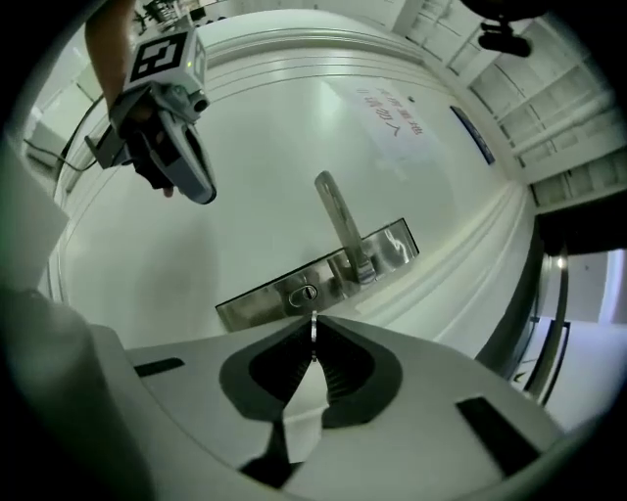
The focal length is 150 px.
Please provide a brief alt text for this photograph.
Gripper facing a white door with a metal handle
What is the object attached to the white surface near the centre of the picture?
A metal door handle
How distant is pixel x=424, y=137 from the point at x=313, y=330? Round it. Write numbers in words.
forty-six centimetres
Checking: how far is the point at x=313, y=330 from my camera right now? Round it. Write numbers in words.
ten centimetres
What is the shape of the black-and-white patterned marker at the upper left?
Square
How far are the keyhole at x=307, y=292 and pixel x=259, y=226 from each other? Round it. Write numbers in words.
twelve centimetres
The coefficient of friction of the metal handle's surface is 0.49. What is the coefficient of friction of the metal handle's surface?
The coefficient of friction of the metal handle's surface is 0.49.
